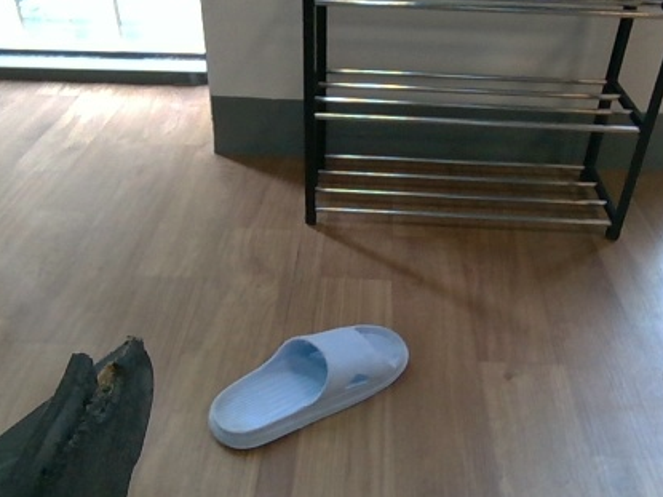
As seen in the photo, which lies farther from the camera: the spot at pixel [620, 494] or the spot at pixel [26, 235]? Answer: the spot at pixel [26, 235]
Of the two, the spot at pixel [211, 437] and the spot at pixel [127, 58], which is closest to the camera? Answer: the spot at pixel [211, 437]
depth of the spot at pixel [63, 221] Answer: approximately 104.5cm
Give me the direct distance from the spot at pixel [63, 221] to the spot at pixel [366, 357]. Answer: approximately 59.2cm
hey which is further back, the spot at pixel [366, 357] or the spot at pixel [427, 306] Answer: the spot at pixel [427, 306]
